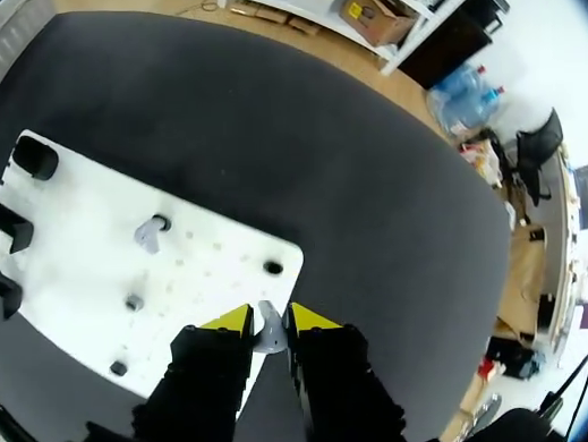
From the point at [189, 94], how far is the point at [116, 103], in cm? Return JSON.
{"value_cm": 6.9}
From the point at [357, 100], how far is the point at [218, 36], in cm? Return JSON.
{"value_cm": 15.3}
From the point at [449, 280], how far is the point at [459, 345], in cm? Return JSON.
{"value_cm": 10.1}
What's the camera's distance to the point at [218, 36], in cm? Return JSON.
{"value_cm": 17.7}
I'd like the distance from the camera to the point at [357, 100]. (in cm) Return JSON.
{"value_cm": 20.6}
The point at [246, 270] vs the point at [459, 345]: is the first one nearer the camera? Return JSON.
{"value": true}
distance camera the point at [116, 103]
(in cm) Return JSON.
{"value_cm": 14.4}
Compute the depth of the point at [449, 280] in camera coordinates. (in cm) Return JSON.
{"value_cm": 21.6}
